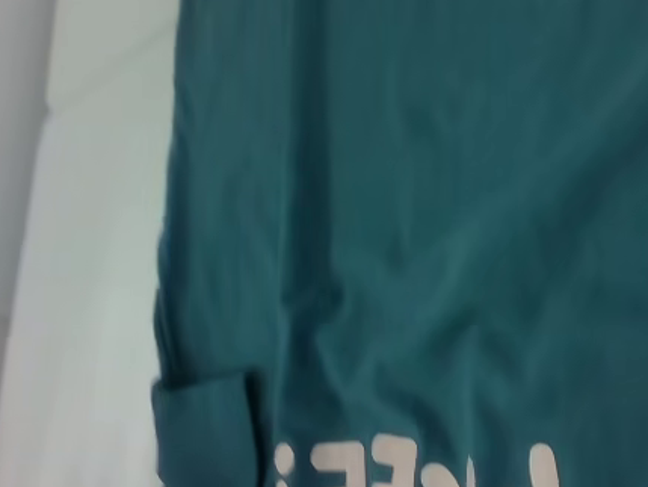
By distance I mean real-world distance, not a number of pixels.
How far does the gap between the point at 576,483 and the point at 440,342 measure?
8.1cm

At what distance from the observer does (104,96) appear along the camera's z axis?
2.591 feet

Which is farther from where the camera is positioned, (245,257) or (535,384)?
(245,257)

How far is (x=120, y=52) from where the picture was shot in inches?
30.51

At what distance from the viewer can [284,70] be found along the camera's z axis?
495 millimetres

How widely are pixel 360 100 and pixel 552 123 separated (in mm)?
134

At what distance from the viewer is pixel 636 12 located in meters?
0.317

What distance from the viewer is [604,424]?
0.298m

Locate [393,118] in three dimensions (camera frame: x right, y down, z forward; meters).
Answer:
(0.032, -0.058, 0.425)

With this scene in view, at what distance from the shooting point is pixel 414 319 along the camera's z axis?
37.7cm

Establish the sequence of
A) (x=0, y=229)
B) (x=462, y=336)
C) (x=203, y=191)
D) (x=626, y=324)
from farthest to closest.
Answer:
(x=0, y=229), (x=203, y=191), (x=462, y=336), (x=626, y=324)

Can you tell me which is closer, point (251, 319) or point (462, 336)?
point (462, 336)

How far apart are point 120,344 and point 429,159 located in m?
0.346

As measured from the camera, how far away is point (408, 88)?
0.421 m

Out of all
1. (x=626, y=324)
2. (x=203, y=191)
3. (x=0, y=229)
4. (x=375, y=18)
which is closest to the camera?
(x=626, y=324)

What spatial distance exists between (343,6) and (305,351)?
182 mm

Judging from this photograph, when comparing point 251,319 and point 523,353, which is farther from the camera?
point 251,319

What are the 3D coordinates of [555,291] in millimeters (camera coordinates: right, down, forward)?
(81, 17, 322)

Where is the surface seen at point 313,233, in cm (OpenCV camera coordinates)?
(-0.5, -0.5, 45.5)

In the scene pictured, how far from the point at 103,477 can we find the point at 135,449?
5.3 cm

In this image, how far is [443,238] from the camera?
1.241 ft

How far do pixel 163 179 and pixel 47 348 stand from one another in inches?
9.29

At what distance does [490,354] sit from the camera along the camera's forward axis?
1.126 ft
